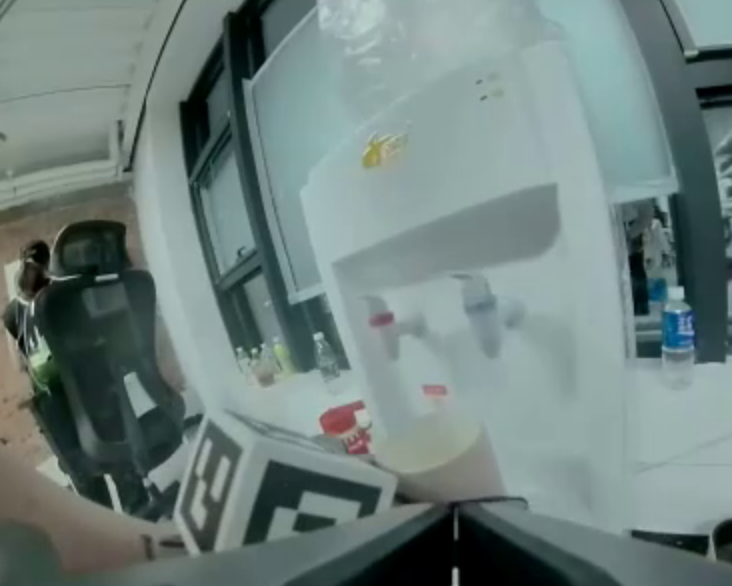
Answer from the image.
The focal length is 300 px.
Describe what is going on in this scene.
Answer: A white water dispenser with two taps stands by dark-framed windows, with a pale cup in front of it and a box with black and white square patterns nearby. Several bottles stand along the white ledges on both sides. On the left there is a black office chair with a person partly visible behind it, and the dark tips of a gripper show at the bottom.
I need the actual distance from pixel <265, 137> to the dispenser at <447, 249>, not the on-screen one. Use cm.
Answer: Approximately 159.7cm.
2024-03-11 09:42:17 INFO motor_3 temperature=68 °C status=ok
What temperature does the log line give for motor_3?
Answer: 68 °C
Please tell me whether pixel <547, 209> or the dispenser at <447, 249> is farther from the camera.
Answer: The dispenser at <447, 249>.
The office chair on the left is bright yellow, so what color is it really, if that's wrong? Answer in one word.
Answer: Black
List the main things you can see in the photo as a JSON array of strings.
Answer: ["water dispenser", "office chair", "bottles", "pale cup", "box with black and white patterns", "red and white object", "windows", "person", "gripper"]
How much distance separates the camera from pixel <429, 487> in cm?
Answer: Approximately 15.8cm.
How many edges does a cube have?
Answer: A cube has 12 edges.
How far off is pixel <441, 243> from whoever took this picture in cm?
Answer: Approximately 25.0cm.
